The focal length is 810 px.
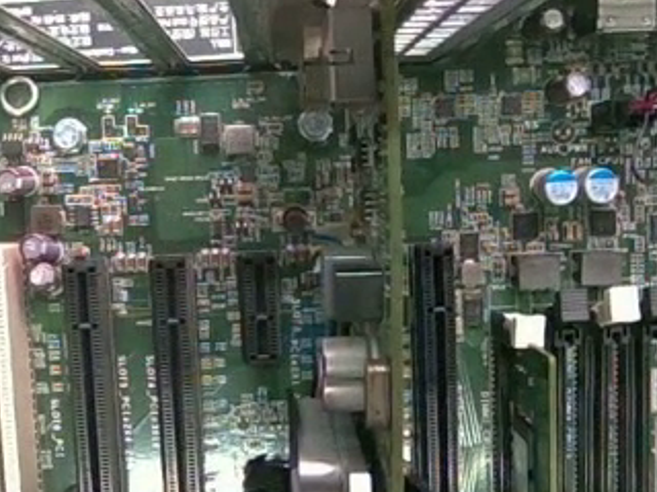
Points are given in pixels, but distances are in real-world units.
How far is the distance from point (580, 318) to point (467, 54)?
0.066 m

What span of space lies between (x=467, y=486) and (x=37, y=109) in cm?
13.8

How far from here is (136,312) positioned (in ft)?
0.631

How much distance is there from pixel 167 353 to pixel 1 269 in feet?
0.141

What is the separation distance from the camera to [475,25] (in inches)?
5.72

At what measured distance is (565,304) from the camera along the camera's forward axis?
181mm

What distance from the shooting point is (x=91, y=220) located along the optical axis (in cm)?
18.9

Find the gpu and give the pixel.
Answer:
[389,347]

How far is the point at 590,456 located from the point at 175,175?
4.78 inches

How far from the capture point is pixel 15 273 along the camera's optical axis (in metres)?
0.183

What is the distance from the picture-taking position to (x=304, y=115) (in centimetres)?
19.0

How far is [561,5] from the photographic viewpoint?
18.1 cm

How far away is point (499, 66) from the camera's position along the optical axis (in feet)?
0.634

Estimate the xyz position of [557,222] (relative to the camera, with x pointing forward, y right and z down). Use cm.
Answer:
(19.7, 5.5, -0.6)

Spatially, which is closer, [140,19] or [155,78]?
[140,19]

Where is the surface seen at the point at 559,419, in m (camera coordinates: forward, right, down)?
(0.199, 0.056, 0.042)
